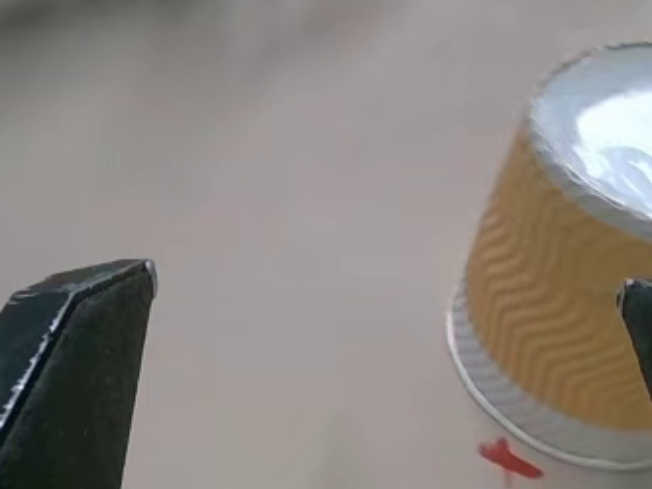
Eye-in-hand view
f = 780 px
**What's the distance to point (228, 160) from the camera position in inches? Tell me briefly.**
Looks like 10 inches.

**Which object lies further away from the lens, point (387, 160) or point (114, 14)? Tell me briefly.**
Looks like point (114, 14).

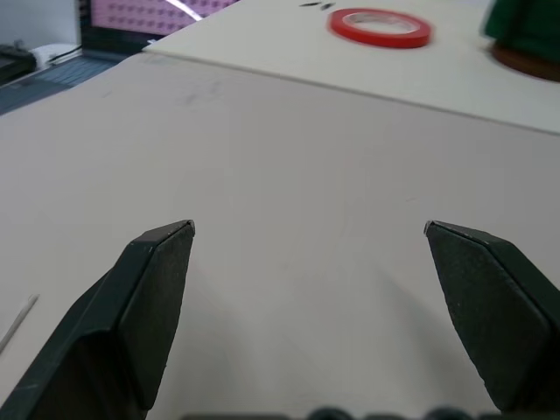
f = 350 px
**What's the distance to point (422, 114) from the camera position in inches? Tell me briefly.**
Looks like 10 inches.

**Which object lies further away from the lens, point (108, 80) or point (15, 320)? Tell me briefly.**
Looks like point (108, 80).

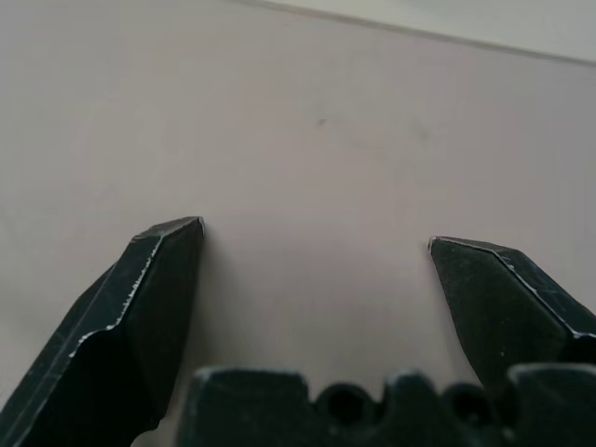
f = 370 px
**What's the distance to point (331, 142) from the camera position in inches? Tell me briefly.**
Looks like 5 inches.

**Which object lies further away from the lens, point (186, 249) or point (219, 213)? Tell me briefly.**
Looks like point (219, 213).

